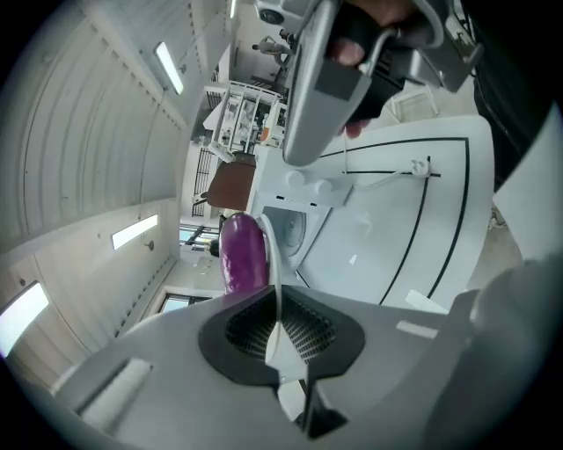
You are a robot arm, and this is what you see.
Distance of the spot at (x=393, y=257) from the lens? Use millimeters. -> 218 millimeters
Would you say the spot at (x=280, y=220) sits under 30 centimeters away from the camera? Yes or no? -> no
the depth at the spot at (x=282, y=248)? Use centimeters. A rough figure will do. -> 62 centimeters
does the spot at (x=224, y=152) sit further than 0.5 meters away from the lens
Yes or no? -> no
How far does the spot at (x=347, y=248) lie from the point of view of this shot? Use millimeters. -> 335 millimeters
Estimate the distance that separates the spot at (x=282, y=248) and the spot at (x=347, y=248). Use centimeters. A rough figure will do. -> 33 centimeters
